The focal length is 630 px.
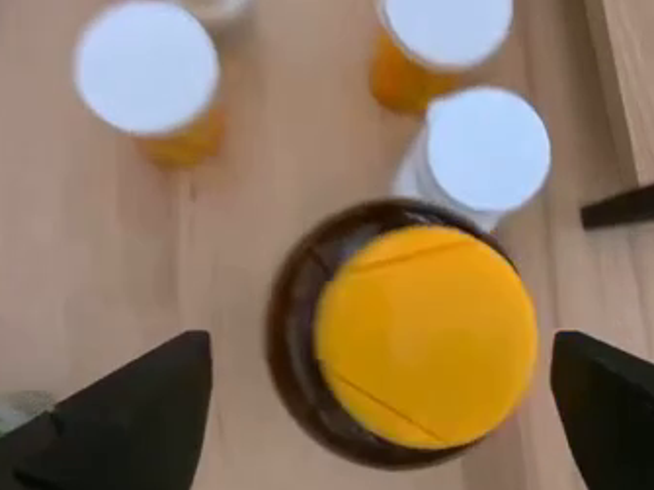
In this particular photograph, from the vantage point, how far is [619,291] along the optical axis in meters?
0.282

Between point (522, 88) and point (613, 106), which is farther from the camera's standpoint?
point (522, 88)

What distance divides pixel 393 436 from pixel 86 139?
0.196 m

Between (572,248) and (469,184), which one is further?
(572,248)

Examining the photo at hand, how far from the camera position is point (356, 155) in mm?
277

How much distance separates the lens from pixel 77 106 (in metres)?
0.268

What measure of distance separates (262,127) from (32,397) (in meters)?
0.143

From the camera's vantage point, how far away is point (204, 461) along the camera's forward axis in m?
0.258

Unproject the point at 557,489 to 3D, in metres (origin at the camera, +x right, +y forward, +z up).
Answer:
(0.099, 0.270, -0.104)

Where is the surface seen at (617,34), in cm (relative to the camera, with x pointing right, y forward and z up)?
(11.3, 24.5, 8.2)

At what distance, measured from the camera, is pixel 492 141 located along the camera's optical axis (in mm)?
195

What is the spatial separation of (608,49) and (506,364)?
0.170 meters

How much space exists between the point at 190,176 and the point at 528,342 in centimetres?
17.5

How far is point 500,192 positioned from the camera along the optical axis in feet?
0.635

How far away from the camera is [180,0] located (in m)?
0.228

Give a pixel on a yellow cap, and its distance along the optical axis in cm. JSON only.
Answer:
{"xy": [422, 336], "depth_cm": 13.3}

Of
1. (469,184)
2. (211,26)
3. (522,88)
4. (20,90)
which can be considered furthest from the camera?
(522,88)

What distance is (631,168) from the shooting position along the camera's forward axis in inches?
9.55
